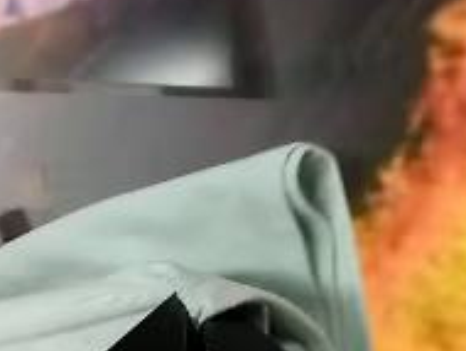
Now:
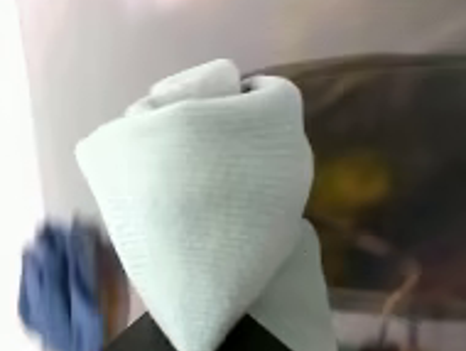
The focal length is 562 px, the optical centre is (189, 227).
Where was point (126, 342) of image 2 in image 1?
on the gripper
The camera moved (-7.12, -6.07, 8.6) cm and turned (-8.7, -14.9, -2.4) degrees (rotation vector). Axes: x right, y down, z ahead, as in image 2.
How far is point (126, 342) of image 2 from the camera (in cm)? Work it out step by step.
Same point in image 1: it moves with the camera, so can't triangulate
Estimated depth ≈ 14.8 cm
